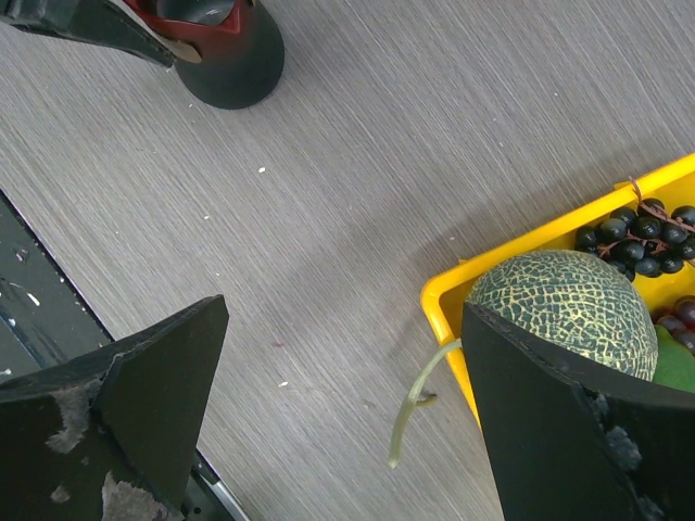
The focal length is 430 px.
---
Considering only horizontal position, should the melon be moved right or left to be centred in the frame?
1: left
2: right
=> 1: left
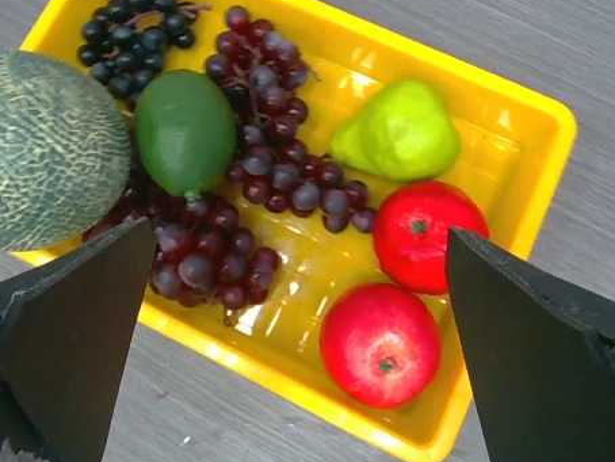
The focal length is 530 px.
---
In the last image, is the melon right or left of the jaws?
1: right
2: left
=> 2: left
